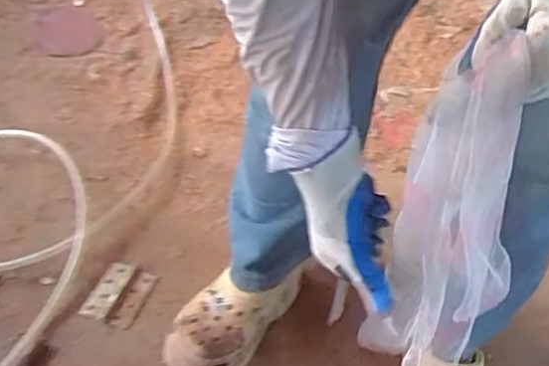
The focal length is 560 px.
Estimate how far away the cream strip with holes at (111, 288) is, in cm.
87.1
